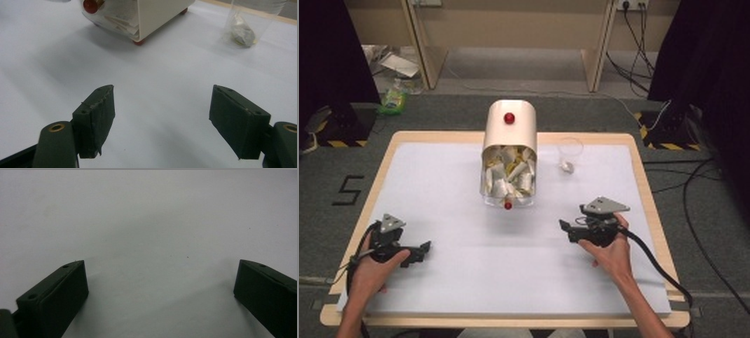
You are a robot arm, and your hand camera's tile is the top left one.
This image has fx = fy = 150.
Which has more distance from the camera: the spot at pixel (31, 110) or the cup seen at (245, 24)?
cup seen at (245, 24)
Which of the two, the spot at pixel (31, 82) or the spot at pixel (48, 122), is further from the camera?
spot at pixel (31, 82)
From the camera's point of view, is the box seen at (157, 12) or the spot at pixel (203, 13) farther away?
spot at pixel (203, 13)
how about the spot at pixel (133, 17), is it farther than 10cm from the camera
Yes.
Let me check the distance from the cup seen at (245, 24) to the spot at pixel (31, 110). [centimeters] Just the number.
27.1
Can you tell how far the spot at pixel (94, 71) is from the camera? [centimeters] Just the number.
19.3
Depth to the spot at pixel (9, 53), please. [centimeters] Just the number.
22.1
